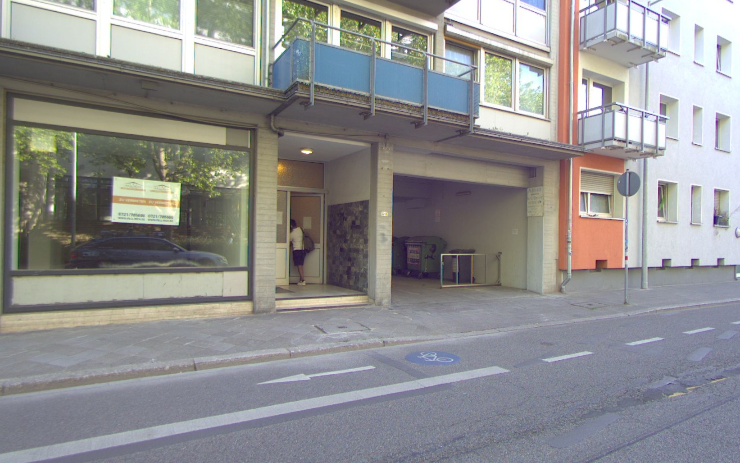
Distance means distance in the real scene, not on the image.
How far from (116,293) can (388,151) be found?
226 inches

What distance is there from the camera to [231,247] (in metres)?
9.11

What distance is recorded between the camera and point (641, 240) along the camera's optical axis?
13.8m

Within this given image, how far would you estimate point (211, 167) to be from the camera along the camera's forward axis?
1092 cm

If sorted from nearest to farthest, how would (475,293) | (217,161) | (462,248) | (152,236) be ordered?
(217,161), (475,293), (462,248), (152,236)

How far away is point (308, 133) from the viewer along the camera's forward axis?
896 centimetres

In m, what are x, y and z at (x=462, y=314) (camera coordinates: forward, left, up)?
(8.70, -1.83, -1.58)

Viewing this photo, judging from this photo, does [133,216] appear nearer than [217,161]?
Yes

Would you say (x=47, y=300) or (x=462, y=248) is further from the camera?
(x=462, y=248)

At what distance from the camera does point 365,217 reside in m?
9.60

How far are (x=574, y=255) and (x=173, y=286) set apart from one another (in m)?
10.3

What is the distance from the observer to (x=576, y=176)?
493 inches

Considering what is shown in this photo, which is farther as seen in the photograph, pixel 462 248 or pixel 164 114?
pixel 462 248

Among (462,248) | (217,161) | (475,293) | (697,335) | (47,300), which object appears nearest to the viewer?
(47,300)

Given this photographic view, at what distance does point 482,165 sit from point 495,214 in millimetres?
2496

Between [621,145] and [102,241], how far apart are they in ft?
64.5

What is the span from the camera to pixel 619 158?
44.5ft

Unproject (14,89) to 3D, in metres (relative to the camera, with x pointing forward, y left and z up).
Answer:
(6.52, 5.17, 1.98)

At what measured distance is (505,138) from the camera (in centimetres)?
1011

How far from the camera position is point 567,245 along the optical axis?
12.3 m

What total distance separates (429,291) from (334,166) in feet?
12.5

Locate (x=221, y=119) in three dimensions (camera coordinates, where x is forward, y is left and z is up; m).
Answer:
(8.02, 2.66, 1.93)

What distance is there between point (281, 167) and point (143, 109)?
12.9 ft
